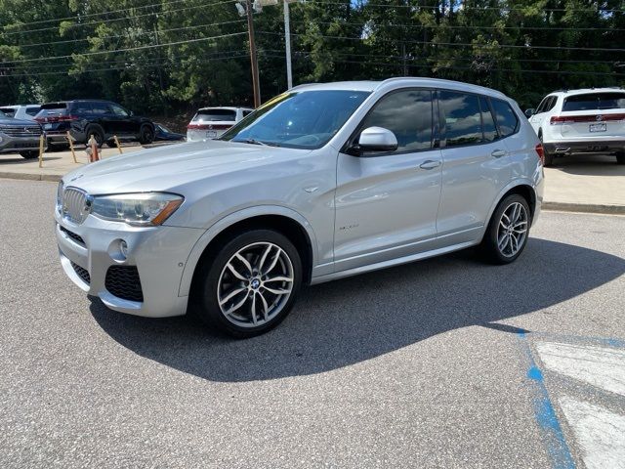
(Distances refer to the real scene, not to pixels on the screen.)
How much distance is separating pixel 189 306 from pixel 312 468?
152 cm

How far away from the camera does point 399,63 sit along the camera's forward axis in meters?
42.2

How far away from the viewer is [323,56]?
39125 mm

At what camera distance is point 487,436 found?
2.50m

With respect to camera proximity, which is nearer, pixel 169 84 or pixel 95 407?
pixel 95 407

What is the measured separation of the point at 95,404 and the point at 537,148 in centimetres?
493

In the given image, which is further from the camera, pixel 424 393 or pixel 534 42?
pixel 534 42

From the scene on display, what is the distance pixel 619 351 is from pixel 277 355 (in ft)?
7.71

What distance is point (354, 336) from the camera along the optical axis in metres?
3.59

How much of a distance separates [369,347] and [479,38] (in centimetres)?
3801

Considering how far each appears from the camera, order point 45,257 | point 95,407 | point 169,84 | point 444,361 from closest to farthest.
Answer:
1. point 95,407
2. point 444,361
3. point 45,257
4. point 169,84

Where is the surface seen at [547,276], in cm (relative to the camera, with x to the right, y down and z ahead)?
(236, 42, 501)

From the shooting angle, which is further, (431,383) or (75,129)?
(75,129)

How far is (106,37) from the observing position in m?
46.5

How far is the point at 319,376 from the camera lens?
3039mm

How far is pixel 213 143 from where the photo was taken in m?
4.38

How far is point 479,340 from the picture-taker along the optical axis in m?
3.55

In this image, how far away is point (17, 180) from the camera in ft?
40.9

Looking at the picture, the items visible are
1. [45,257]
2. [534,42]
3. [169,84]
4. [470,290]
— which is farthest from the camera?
[169,84]

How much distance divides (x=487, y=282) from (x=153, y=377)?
3.21 m

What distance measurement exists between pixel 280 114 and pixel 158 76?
160 feet

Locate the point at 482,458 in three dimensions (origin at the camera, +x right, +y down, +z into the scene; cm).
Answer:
(80, 105, 234)

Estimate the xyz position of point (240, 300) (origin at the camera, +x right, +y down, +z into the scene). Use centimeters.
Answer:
(-50, 45, 344)
